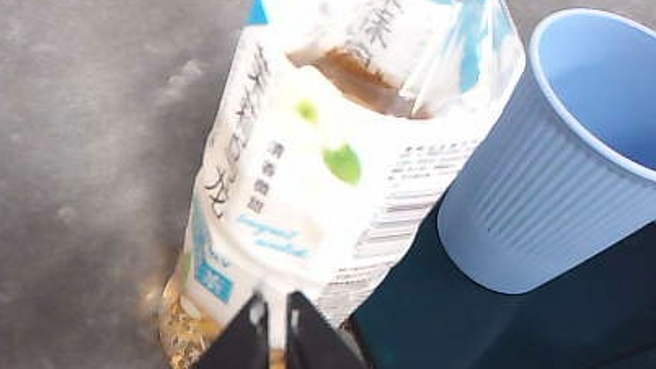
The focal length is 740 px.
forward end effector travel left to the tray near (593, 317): 18.2 cm
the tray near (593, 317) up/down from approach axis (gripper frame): down by 12.3 cm
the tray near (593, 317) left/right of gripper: right
